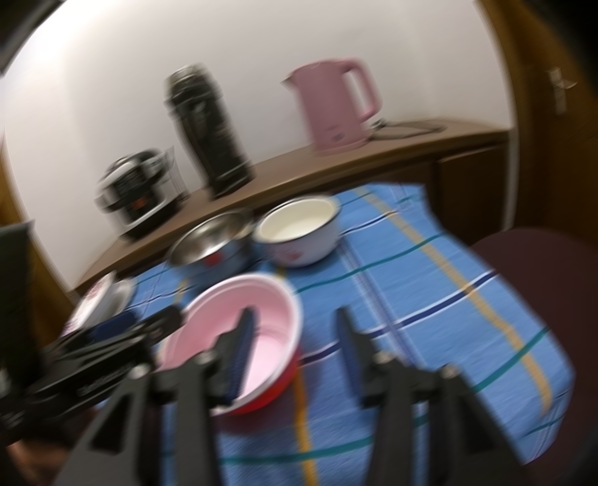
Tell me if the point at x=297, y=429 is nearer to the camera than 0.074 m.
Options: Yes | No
No

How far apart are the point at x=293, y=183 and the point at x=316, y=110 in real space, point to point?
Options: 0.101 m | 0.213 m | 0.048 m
0.213 m

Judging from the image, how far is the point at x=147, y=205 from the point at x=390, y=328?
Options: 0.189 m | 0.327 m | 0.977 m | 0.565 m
0.565 m

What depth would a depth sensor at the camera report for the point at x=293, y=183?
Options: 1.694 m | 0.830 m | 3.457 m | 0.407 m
0.407 m

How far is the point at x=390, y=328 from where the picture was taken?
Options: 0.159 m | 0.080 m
0.159 m

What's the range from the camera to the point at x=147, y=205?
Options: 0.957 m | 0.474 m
0.474 m

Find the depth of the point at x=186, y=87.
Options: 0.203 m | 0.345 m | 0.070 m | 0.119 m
0.345 m

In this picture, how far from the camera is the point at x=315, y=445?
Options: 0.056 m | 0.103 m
0.103 m

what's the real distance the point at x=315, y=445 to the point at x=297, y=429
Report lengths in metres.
0.017 m

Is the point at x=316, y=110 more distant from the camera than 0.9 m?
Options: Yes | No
No

